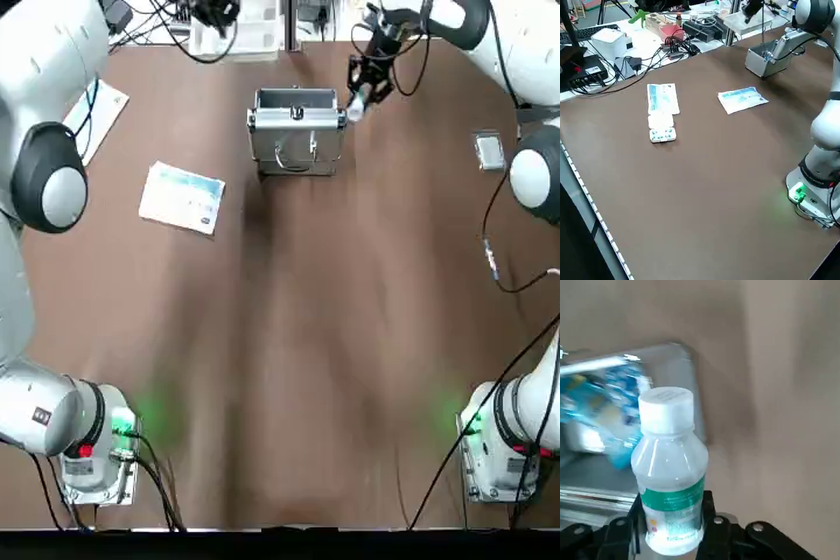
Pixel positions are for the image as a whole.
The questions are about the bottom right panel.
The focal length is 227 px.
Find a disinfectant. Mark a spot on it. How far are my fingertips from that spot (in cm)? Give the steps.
Where the fingertips would meet: at (676, 500), depth ≈ 15.6 cm
Disinfectant: at (668, 469), depth ≈ 11.3 cm
Ahead = object depth - fingertip depth = 11.3 - 15.6 = -4.3 cm
Right of the fingertips ≈ -0.2 cm
Down from the fingertips ≈ -3.0 cm
Straight-line distance = √(ahead² + right² + down²) = √((-4.3)² + (-0.2)² + (-3.0)²) = 5.2 cm
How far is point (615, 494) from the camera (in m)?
0.283
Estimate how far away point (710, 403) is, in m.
0.309
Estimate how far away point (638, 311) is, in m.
0.293
